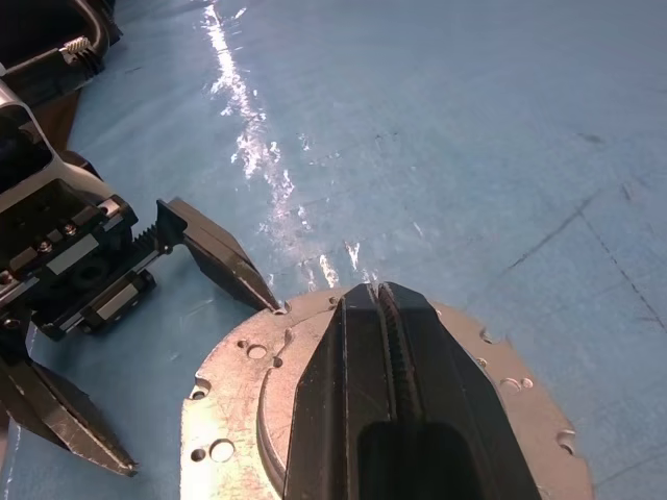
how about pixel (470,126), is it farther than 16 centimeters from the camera yes
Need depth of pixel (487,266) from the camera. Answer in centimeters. 17.7 centimeters
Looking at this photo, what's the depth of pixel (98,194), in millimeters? 162 millimeters
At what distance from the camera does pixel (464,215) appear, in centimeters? 19.6 centimeters
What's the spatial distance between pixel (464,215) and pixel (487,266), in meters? 0.031 meters
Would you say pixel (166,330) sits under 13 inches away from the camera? yes
